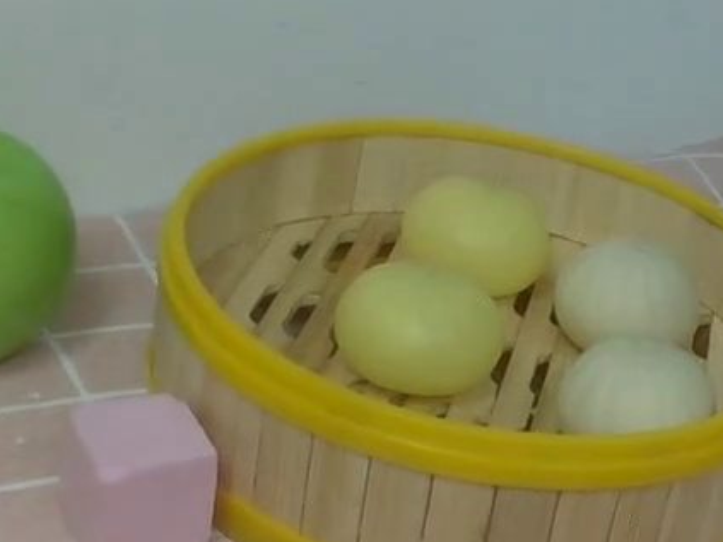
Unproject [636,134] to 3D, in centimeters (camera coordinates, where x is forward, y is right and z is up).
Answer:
(73.1, 13.0, 6.6)

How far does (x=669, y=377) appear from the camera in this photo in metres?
0.472

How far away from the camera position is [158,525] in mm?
445

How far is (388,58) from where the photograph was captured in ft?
2.113

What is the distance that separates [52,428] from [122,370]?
41 mm

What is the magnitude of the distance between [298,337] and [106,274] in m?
0.095

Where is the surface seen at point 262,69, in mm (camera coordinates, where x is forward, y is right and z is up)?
(618, -37, 77)

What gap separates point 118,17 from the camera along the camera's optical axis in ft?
1.906

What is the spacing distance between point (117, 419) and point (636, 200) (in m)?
0.240

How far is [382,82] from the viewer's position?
648 mm

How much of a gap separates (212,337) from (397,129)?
0.169m

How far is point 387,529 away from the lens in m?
0.438

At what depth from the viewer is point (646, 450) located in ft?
1.422

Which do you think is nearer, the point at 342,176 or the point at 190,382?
the point at 190,382

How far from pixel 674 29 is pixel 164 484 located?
37.7 cm

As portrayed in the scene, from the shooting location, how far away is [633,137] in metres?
0.733

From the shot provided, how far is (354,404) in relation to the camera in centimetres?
42.7

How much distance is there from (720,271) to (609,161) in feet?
0.213

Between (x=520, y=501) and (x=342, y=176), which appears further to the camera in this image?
(x=342, y=176)

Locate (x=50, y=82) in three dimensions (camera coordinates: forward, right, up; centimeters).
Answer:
(58.0, -10.8, 6.6)
